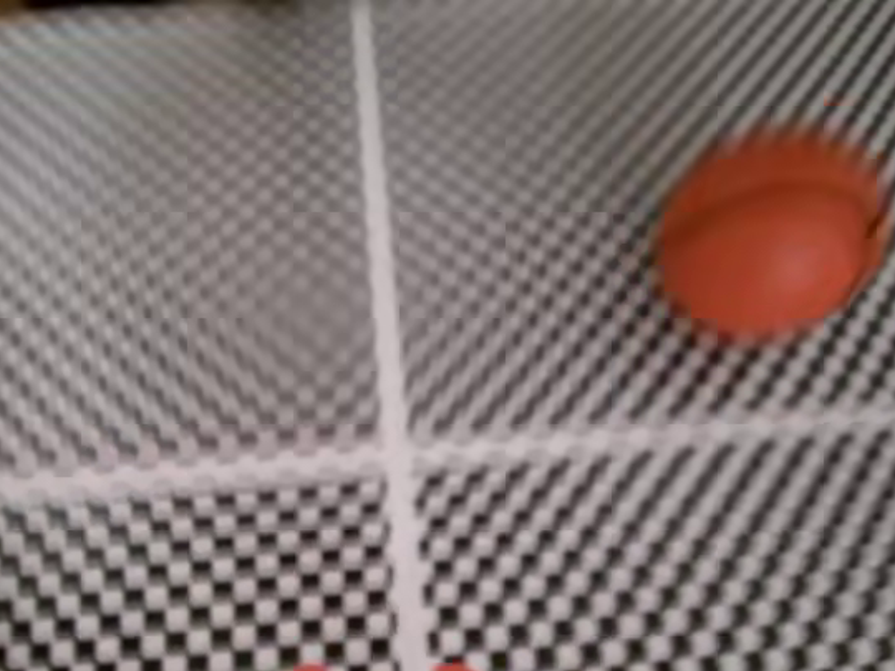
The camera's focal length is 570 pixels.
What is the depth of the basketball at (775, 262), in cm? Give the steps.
Physical size ≈ 6.0 cm
Endpoints: (745, 140), (792, 328)
Apparent size = √((792 − 745)² + (328 − 140)²) = 194 px
Depth = focal length × physical size / apparent size = 570 × 6.0 / 194 = 17.6 cm
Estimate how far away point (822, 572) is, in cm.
17.9
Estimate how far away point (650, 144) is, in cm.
23.5
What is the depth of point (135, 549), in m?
0.18
